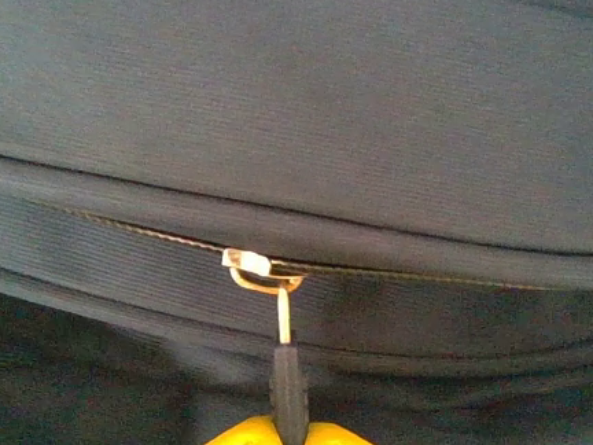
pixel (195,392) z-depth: 4.5 inches
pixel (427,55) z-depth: 3.3 inches
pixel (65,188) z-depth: 3.4 inches
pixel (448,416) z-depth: 4.4 inches
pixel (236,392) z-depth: 4.4 inches
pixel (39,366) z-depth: 4.5 inches
